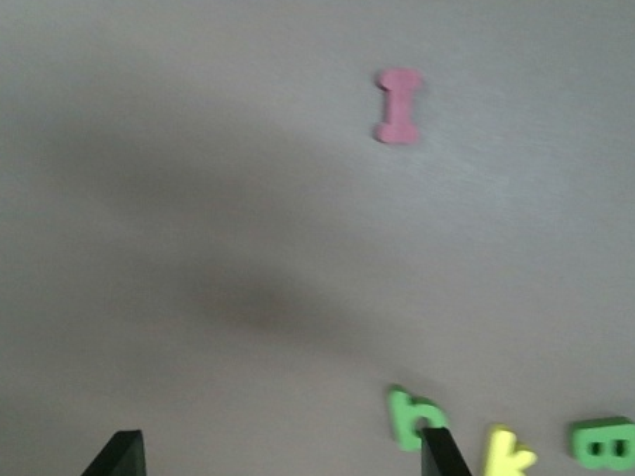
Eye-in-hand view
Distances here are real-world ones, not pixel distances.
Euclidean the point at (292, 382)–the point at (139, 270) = 8.6 centimeters
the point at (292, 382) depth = 24.9 centimeters
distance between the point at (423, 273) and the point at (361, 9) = 11.4 centimeters
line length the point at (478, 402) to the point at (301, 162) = 13.5 centimeters
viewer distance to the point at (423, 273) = 24.1 centimeters
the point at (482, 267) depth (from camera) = 23.9 centimeters
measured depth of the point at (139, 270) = 24.3 centimeters
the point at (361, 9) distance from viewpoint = 22.2 centimeters
